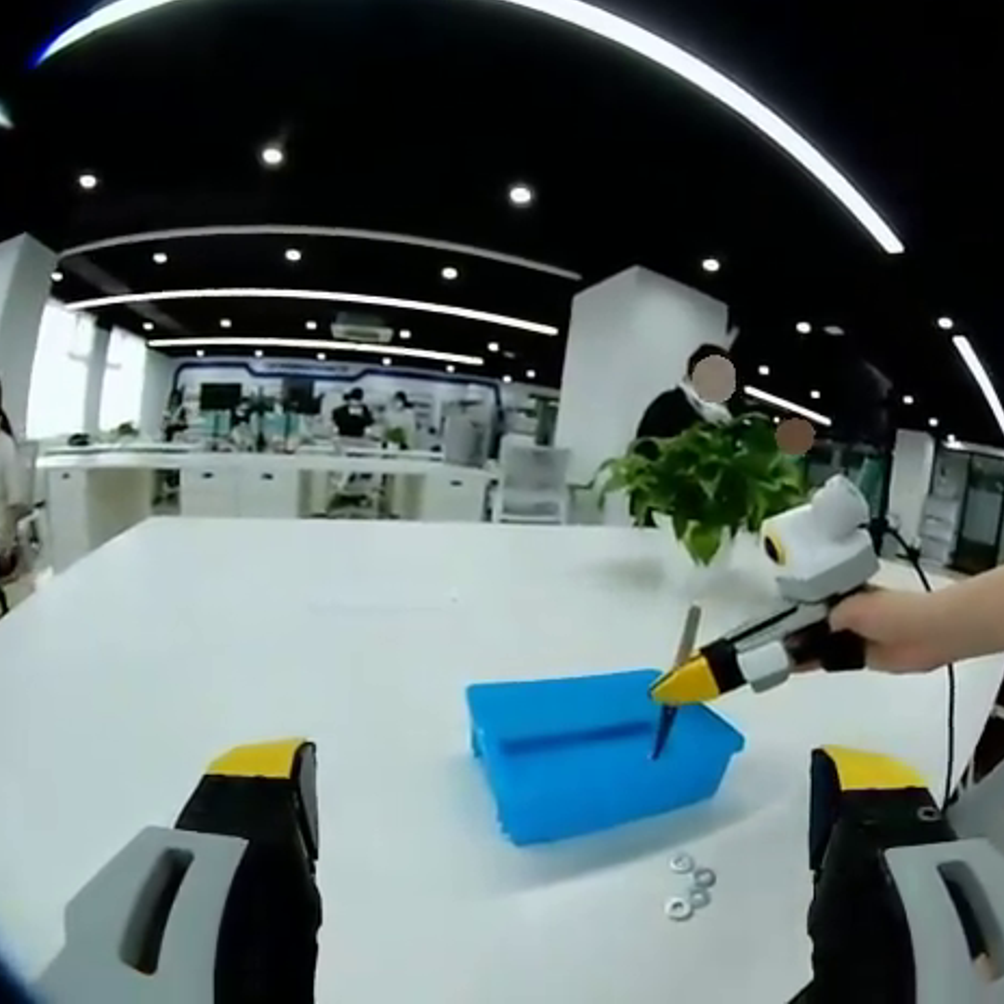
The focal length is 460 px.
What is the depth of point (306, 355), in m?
4.367
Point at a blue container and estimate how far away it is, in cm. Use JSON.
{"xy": [565, 745], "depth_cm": 32.9}
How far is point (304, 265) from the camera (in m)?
3.244
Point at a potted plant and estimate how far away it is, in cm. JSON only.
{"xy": [708, 483], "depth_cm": 69.6}
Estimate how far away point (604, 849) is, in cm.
22.8
